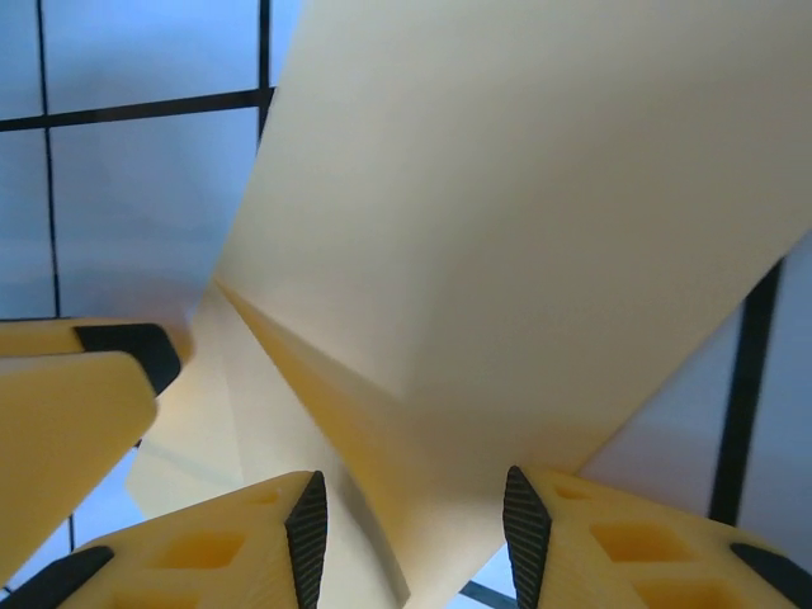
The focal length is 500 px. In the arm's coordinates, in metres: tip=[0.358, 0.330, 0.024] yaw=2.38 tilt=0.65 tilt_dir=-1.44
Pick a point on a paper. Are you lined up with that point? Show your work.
Paper: at (533, 229)
Where the gripper would land if it went straight down: (442, 475)
Gap right in the image ~ 0.019 m
Gap up in the image ~ 0.048 m
Image right, in the arm's axes = (cos(yaw), sin(yaw)) = (cos(2.38), sin(2.38)) = (-0.724, 0.690)
Image up, in the arm's axes = (-sin(yaw), cos(yaw)) = (-0.690, -0.724)
Move = gap right * image right + gap up * image up = 0.019 * (-0.724, 0.690) + 0.048 * (-0.690, -0.724) = (-0.047, -0.022) m
Target = tip + move = (0.358, 0.330) + (-0.047, -0.022) = (0.311, 0.308) m
Length of the move = sqrt((-0.047)**2 + (-0.022)**2) = 0.052 m
Lined up (within 0.02 m)? 0.052 >= 0.02, so no
